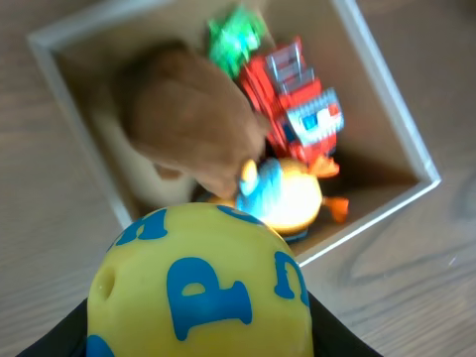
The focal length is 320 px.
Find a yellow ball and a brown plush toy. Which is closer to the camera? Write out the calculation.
Yellow ball: pixel (198, 294), depth ~ 6.0 cm
Brown plush toy: pixel (194, 128), depth ~ 20.0 cm
Compare the depths: 6.0 < 20.0
Closer to the camera: yellow ball
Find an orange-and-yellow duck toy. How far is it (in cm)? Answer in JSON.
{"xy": [280, 197], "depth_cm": 20.5}
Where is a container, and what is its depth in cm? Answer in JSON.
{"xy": [84, 46], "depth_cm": 20.8}
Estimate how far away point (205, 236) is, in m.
0.070
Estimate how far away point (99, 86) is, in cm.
26.8
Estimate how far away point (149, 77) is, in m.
0.204
